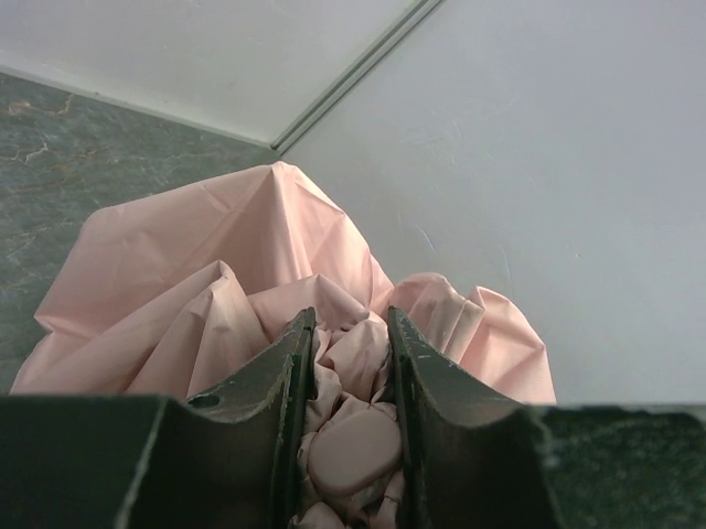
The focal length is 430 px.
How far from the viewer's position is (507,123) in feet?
2.47

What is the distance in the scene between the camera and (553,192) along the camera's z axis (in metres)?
0.73

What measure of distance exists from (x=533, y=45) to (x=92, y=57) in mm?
676

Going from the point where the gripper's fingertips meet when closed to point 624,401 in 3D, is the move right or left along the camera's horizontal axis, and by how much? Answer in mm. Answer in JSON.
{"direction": "right", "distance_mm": 23}

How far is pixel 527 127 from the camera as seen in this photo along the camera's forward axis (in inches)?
29.06

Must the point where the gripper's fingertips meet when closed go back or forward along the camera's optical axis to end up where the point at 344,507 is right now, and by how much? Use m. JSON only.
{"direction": "back", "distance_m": 0.057}

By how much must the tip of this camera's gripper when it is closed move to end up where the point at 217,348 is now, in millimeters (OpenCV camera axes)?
(-48, 10, 4)

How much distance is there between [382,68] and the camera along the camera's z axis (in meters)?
0.86

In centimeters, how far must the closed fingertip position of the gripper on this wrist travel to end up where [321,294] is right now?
2.3

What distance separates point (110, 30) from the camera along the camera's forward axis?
1.811ft

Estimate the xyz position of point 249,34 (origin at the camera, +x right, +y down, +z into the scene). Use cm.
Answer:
(-17.3, -36.3, 67.4)

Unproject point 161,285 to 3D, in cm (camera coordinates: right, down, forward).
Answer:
(-10.5, 1.1, 22.7)

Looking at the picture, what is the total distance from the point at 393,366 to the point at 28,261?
1.403ft

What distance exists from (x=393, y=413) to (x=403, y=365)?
0.01 m

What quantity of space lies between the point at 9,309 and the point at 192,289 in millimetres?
296

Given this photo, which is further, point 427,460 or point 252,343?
point 252,343

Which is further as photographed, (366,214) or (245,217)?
(366,214)

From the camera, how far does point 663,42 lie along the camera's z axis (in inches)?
25.25

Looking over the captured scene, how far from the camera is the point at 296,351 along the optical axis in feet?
0.35

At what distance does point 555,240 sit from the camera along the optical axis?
28.66 inches

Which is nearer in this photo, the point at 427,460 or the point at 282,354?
the point at 427,460

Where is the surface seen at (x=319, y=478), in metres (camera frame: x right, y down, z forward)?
(-0.009, 0.046, 0.092)

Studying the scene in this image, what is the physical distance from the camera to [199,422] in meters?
0.04

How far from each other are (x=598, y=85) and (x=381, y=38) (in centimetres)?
40.2

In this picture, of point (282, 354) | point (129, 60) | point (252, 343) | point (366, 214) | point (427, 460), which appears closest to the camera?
point (427, 460)

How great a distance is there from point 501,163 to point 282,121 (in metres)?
0.46

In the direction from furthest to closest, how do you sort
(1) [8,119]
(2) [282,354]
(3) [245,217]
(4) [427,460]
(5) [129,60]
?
(5) [129,60] → (1) [8,119] → (3) [245,217] → (2) [282,354] → (4) [427,460]
